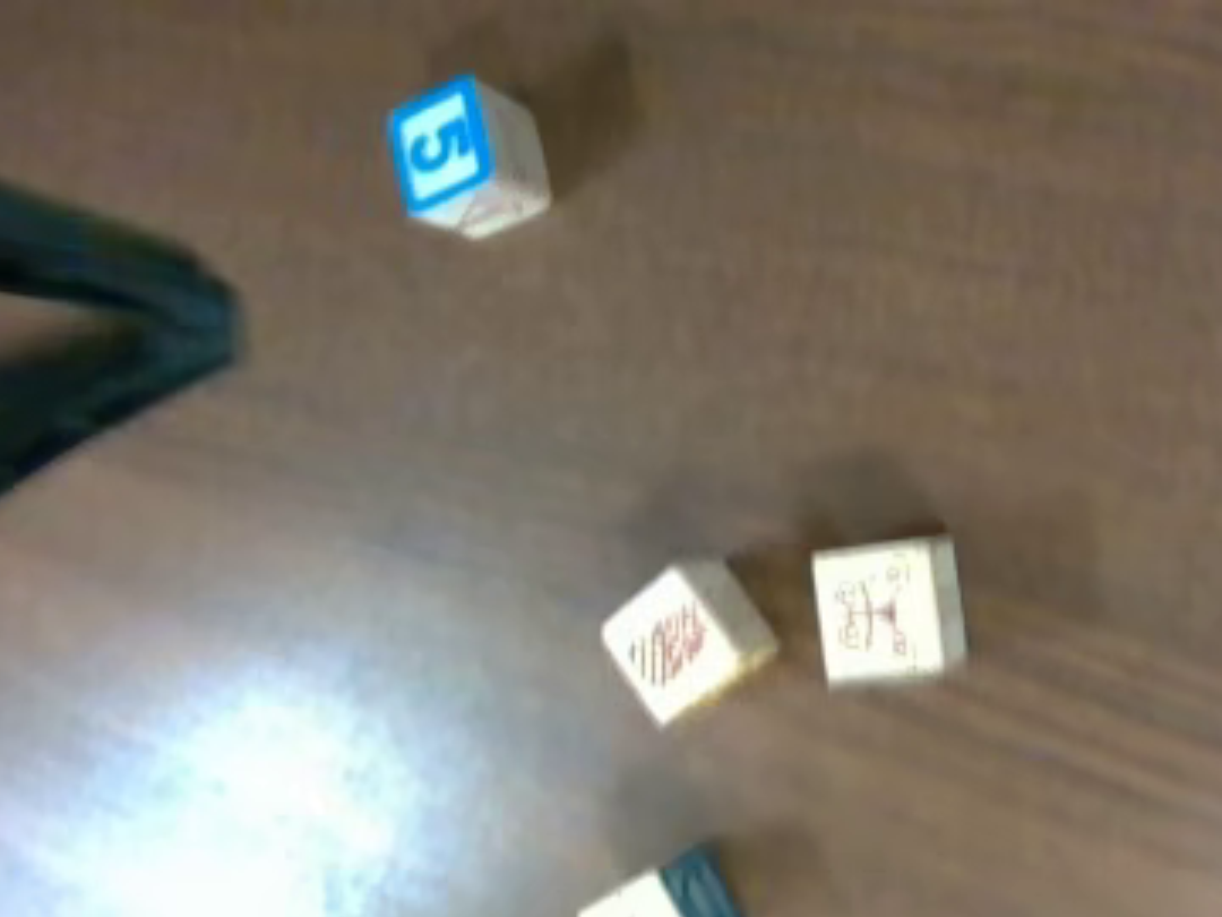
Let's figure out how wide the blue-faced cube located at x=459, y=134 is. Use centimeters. I'd put it at 4.0 cm.
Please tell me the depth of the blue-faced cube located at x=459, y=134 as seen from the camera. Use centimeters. Around 30.0 cm.
